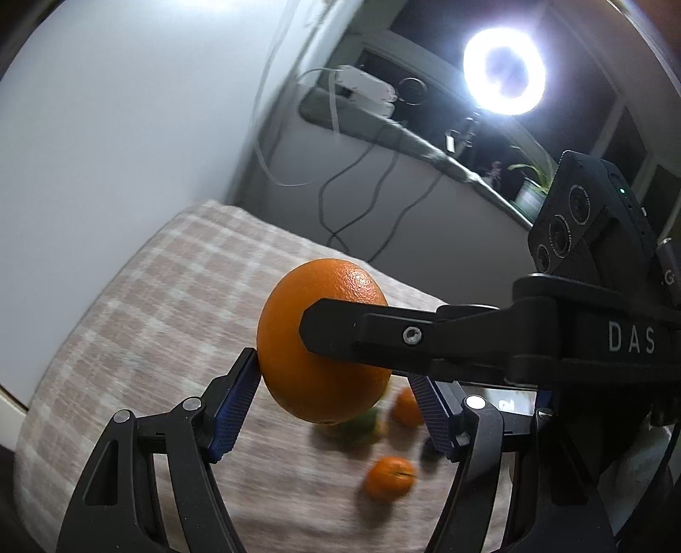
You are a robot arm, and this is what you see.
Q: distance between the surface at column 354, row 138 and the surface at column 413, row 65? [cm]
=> 90cm
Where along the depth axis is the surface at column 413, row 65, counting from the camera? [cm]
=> 89cm
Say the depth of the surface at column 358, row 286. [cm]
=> 11cm
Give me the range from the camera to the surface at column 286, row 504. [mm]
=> 124mm
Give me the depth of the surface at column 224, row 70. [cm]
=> 21cm
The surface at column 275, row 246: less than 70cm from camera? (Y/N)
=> Y
